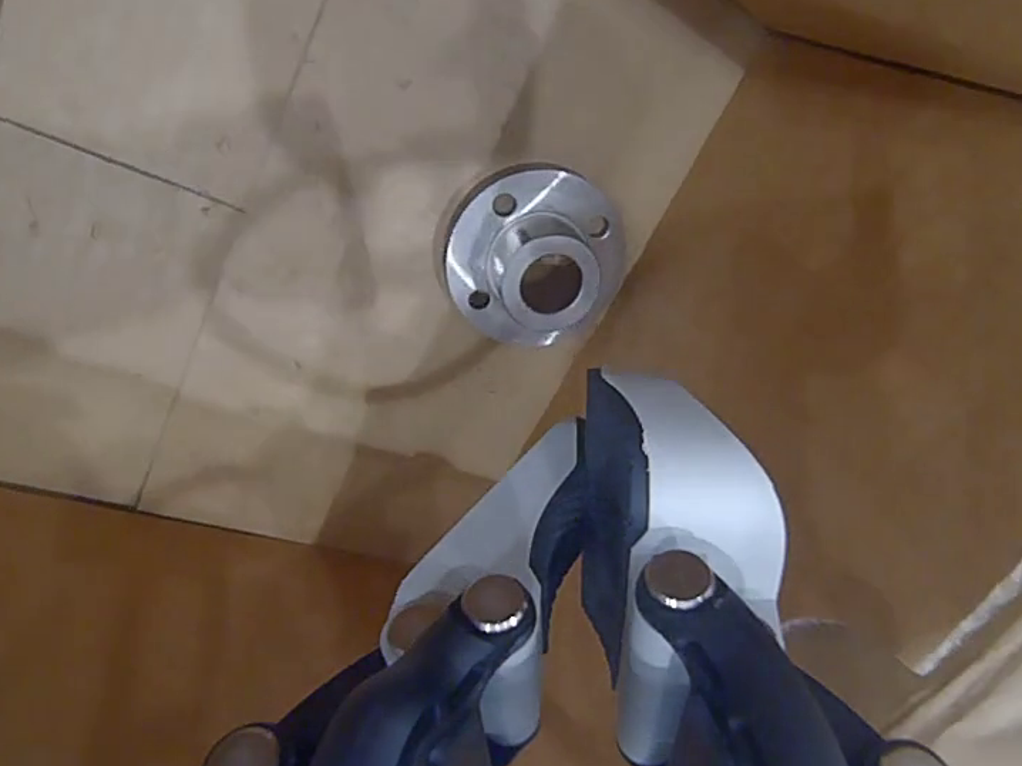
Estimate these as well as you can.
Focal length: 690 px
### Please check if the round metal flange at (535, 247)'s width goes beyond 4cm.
Yes

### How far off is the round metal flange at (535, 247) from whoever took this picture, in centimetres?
19.0

